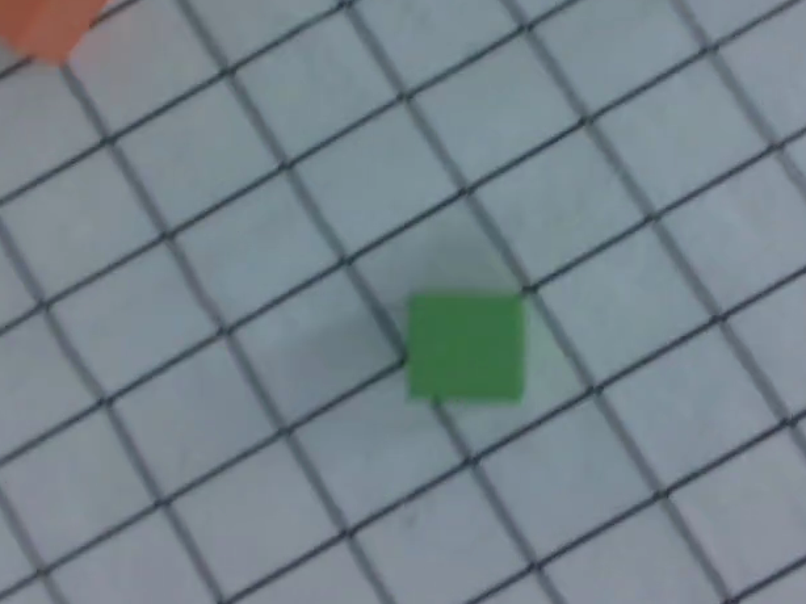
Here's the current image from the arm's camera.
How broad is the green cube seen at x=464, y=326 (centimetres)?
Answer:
About 3.5 cm
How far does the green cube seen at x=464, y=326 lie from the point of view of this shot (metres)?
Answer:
About 0.361 m
